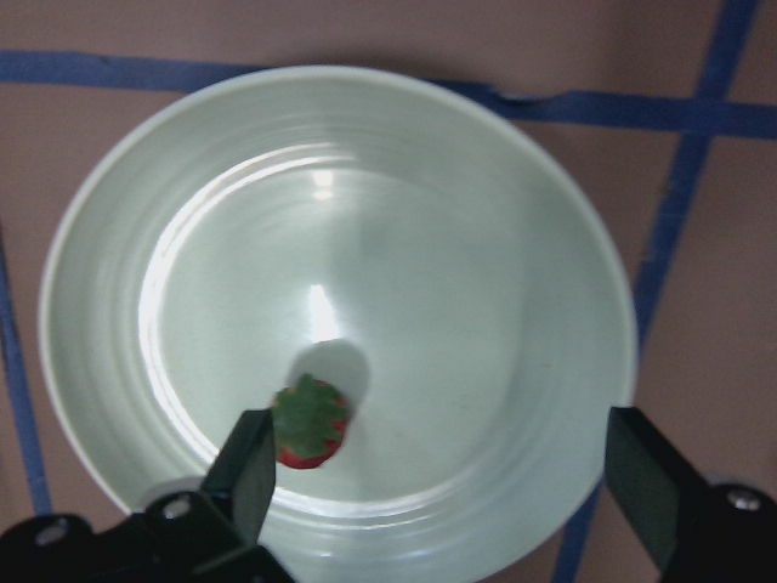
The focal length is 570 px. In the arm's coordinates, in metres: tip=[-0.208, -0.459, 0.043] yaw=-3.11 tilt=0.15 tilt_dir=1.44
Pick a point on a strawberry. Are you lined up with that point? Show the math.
Strawberry: pixel (311, 415)
Spot straight below the gripper: (436, 354)
Gap right in the image ≈ -0.046 m
Gap up in the image ≈ -0.021 m
Image right, in the arm's axes = (cos(yaw), sin(yaw)) = (cos(-3.11), sin(-3.11)) = (-1.000, -0.032)
Image up, in the arm's axes = (-sin(yaw), cos(yaw)) = (0.032, -1.000)
Move = gap right × image right + gap up × image up = -0.046 × (-1.000, -0.032) + (-0.021) × (0.032, -1.000) = (0.045, 0.022) m
New position = tip + move = (-0.208, -0.459) + (0.045, 0.022) = (-0.163, -0.437) m
Distance to move = √(0.045² + 0.022²) = 0.050 m
Lined up (within 0.02 m)? 0.050 ≥ 0.02, so no
